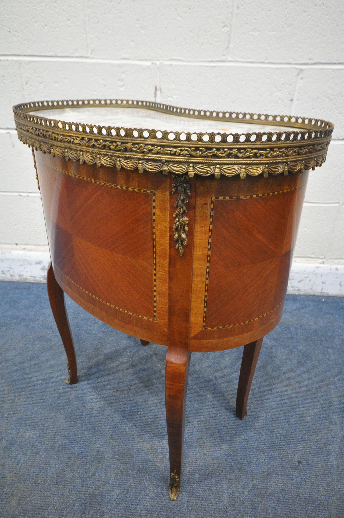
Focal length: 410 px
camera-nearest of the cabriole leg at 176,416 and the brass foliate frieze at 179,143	brass foliate frieze
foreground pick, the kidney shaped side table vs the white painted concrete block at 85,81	kidney shaped side table
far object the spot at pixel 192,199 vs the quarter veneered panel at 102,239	quarter veneered panel at 102,239
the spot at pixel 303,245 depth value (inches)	66
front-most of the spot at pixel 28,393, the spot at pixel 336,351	spot at pixel 28,393
